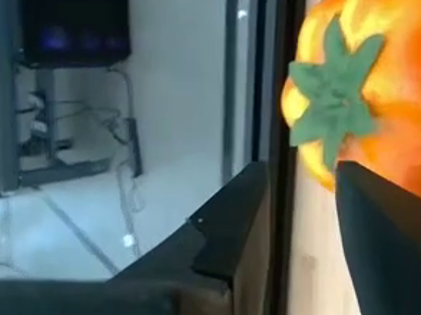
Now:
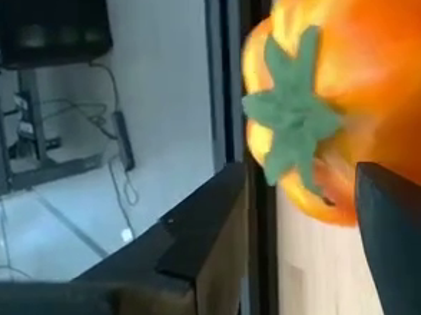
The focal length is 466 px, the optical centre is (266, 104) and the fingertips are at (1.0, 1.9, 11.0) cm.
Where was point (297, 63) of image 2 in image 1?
[353, 57]
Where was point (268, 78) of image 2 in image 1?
[321, 54]
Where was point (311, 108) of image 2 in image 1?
[351, 99]
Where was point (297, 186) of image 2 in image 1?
[317, 160]
